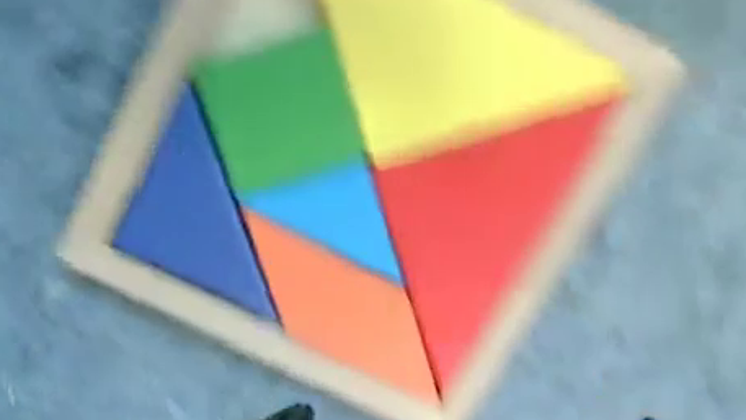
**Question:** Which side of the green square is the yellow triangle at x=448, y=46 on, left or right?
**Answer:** Right.

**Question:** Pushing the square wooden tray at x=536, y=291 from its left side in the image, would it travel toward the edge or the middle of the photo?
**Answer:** The edge.

